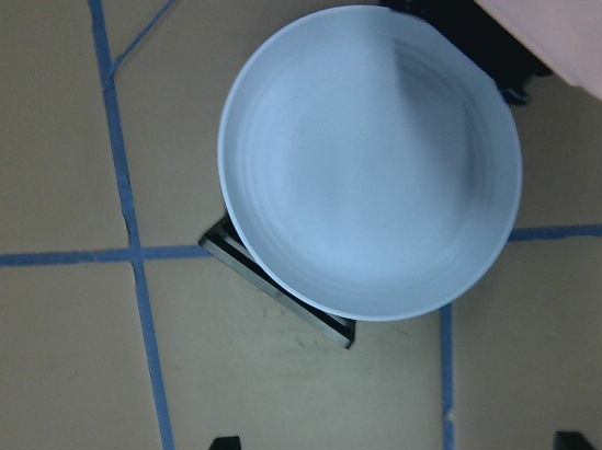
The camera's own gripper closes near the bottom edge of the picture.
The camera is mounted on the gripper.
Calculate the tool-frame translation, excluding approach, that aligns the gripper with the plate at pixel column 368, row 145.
0.3 centimeters left, 12.0 centimeters up.
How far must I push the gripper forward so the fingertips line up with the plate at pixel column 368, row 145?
About 22.1 centimeters.
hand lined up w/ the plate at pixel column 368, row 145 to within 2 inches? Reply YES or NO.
NO.
